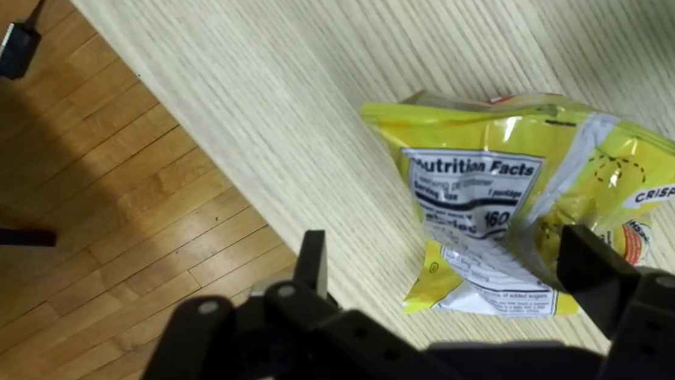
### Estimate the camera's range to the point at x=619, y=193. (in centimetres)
14.7 centimetres

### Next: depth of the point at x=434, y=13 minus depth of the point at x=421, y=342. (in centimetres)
-6.2 centimetres

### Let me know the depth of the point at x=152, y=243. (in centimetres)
109.6 centimetres

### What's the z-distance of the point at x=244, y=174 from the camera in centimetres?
23.3 centimetres

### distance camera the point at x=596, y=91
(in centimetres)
20.2 centimetres

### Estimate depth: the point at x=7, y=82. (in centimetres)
99.3 centimetres

